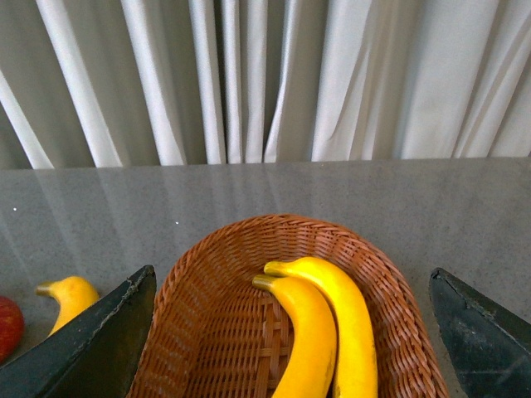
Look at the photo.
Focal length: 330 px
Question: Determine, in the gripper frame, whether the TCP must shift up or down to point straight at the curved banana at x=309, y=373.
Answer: Shift down.

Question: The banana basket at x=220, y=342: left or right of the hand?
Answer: I'd say left.

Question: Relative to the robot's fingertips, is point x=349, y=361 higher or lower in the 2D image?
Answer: In the 2D image, point x=349, y=361 appears lower than the robot's fingertips.

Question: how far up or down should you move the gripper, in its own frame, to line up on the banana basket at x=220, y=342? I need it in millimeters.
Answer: Go 215 millimeters down.

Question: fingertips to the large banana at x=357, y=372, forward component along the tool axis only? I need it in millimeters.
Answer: About 80 millimeters.

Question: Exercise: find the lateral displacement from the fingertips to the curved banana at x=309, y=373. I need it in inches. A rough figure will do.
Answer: That's 1 inch to the right.

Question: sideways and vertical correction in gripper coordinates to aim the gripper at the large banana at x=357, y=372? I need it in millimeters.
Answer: Move the gripper 63 millimeters to the right and 173 millimeters down.

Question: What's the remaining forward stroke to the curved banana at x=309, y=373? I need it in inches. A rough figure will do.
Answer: Around 3 inches to go.

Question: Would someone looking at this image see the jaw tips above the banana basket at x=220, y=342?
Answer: Yes.

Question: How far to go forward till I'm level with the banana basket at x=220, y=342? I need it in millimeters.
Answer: 139 millimeters.

